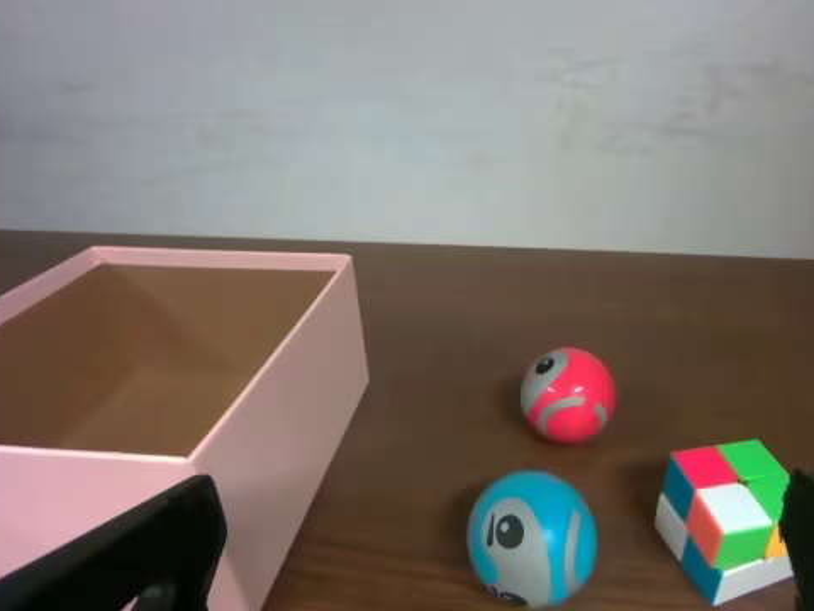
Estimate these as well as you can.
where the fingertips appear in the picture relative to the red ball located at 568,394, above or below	below
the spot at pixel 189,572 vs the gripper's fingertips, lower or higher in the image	lower
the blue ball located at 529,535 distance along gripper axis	99 mm
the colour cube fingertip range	192 mm
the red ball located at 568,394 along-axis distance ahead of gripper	204 mm
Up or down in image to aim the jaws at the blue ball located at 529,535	down
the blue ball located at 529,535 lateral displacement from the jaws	right: 17 mm
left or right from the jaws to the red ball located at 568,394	right
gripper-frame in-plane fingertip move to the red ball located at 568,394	right: 46 mm, then down: 114 mm
